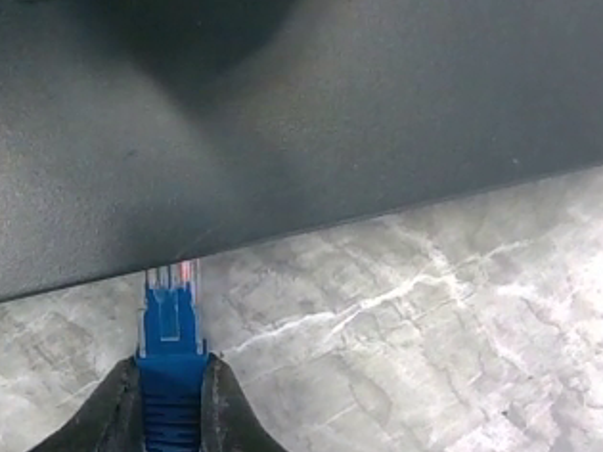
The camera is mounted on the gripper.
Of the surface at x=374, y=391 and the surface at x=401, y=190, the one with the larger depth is the surface at x=374, y=391.
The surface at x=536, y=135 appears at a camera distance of 13 centimeters.
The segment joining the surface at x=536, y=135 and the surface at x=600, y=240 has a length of 4 centimeters.
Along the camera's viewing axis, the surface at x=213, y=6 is 12 centimeters out.
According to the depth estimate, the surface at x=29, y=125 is 12 centimeters from the camera.
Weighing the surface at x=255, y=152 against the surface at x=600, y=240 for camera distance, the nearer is the surface at x=255, y=152.
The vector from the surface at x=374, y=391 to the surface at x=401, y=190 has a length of 5 centimeters.
